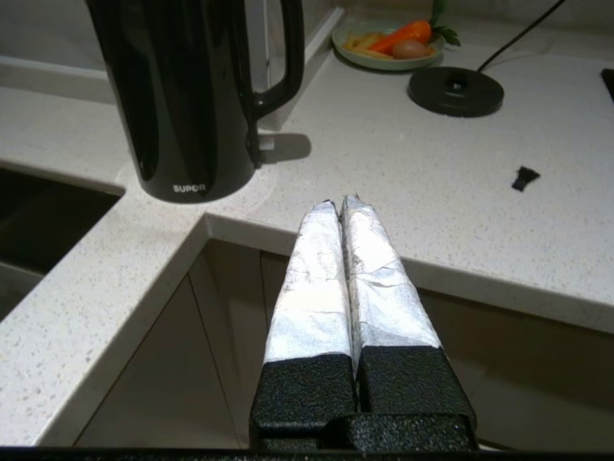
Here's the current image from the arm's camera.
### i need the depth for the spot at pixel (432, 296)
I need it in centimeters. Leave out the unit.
45.3

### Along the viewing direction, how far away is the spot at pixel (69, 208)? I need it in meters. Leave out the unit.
0.522

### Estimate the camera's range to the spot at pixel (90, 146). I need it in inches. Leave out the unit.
20.7

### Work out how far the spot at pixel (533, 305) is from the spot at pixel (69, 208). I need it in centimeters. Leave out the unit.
54.3

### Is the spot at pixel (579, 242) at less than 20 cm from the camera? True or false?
false

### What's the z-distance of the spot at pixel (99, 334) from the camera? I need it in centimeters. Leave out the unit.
33.6

